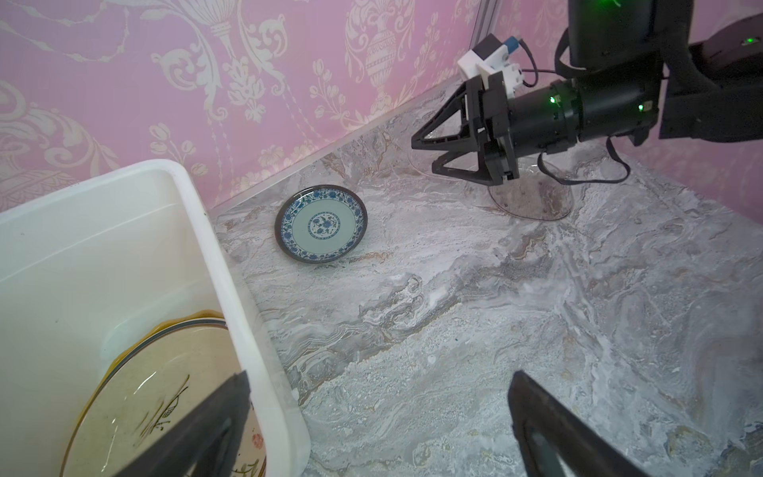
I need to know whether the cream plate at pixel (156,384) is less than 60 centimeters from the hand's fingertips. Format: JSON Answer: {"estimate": true}
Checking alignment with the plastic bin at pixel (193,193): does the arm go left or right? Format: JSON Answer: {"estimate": "left"}
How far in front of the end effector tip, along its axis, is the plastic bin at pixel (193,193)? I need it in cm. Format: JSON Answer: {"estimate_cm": 18}
